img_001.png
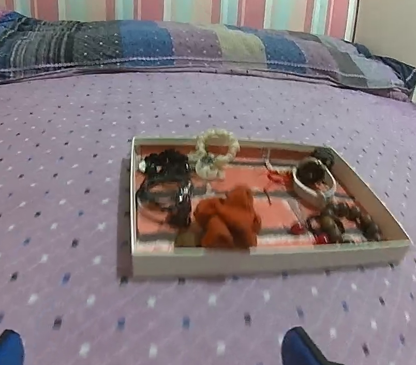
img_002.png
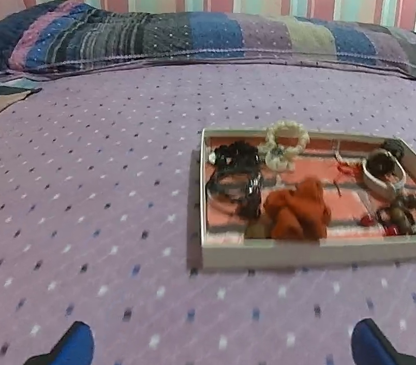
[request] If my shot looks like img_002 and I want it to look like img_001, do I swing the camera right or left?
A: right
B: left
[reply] A: right
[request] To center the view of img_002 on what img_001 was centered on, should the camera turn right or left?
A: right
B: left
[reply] A: right
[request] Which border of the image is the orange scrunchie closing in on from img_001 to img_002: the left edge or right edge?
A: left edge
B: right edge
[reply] B: right edge
